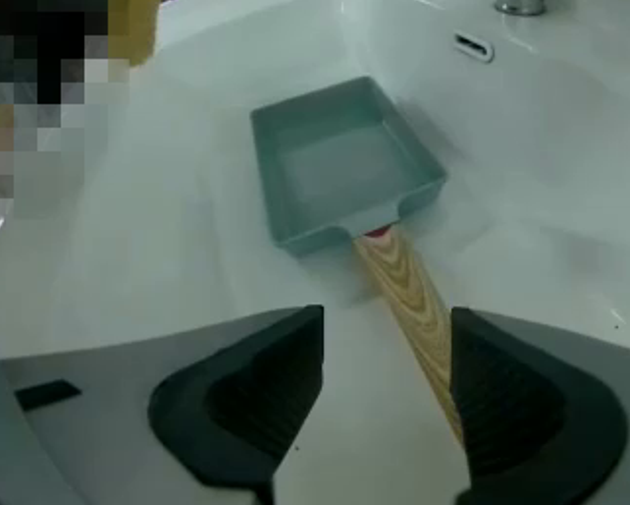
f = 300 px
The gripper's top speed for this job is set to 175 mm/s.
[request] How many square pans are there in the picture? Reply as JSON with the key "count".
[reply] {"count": 1}
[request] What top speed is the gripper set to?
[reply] 175 mm/s
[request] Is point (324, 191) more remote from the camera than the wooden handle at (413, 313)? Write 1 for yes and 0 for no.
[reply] 1
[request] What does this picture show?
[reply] A square green pan with a wood-patterned handle lies in a white sink, with two dark gripper fingers in the foreground.
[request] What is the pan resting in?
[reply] The pan is resting in a white sink.
